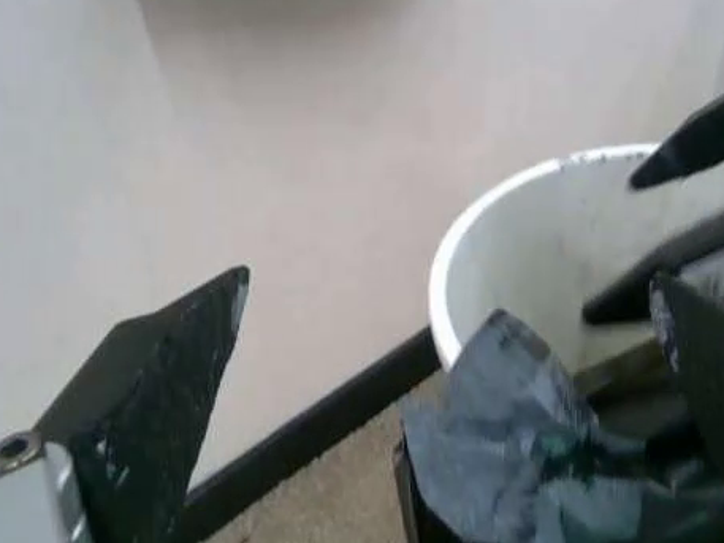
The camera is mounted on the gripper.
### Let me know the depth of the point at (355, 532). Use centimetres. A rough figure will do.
Roughly 53 centimetres.

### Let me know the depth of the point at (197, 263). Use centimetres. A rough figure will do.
Roughly 49 centimetres.

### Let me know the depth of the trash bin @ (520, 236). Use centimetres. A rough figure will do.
Roughly 38 centimetres.

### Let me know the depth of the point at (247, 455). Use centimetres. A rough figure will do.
Roughly 57 centimetres.

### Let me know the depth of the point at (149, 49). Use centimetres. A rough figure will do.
Roughly 42 centimetres.

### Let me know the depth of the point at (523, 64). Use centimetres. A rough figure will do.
Roughly 62 centimetres.

